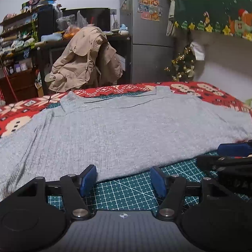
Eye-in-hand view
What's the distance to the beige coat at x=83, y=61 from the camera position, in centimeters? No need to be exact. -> 90 centimeters
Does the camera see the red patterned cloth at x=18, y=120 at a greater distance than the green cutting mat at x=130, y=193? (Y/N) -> Y
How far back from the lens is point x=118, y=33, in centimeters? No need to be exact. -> 136 centimeters
